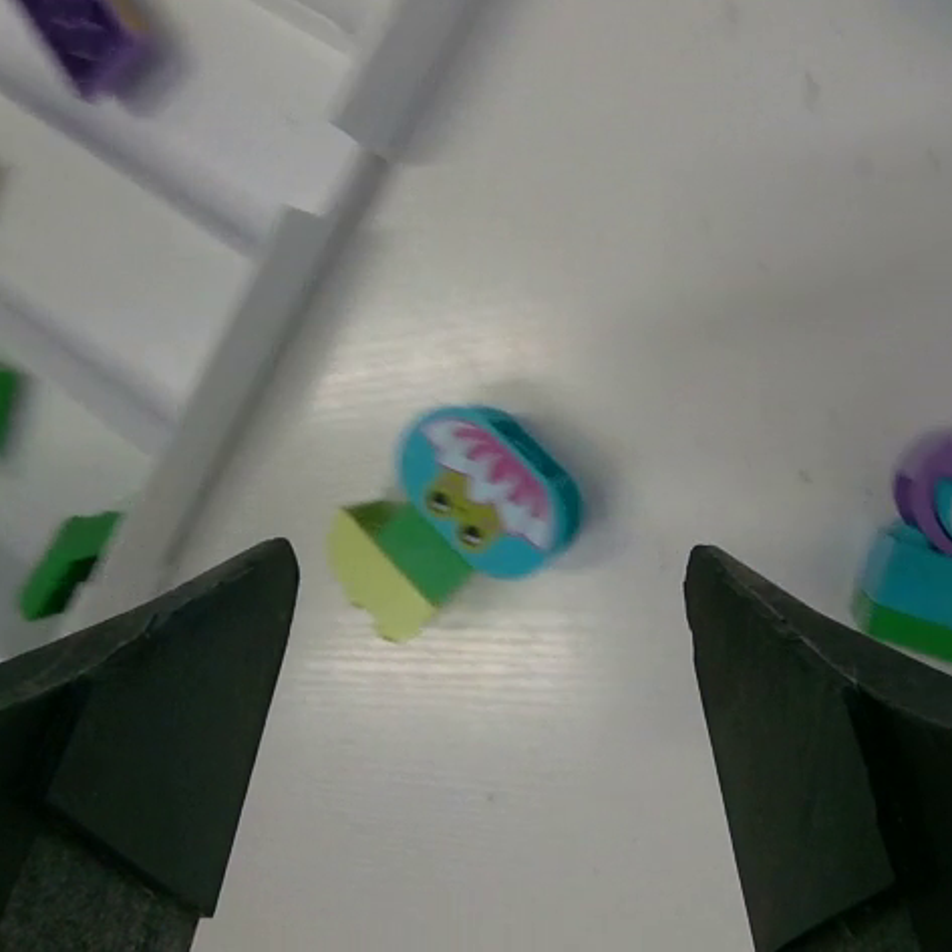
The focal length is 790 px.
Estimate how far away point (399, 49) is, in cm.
25.5
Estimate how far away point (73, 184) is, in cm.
32.1
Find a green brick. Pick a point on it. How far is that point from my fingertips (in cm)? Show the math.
Where the fingertips would meet: pixel (486, 563), depth ≈ 14.9 cm
Green brick: pixel (407, 538), depth ≈ 26.2 cm
Ahead = object depth − fingertip depth = 26.2 − 14.9 = 11.3 cm
Right of the fingertips ≈ -3.0 cm
Down from the fingertips ≈ 0.6 cm
Distance = √(ahead² + right² + down²) = √(11.3² + (-3.0)² + 0.6²) = 11.7 cm
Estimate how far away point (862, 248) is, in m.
0.248
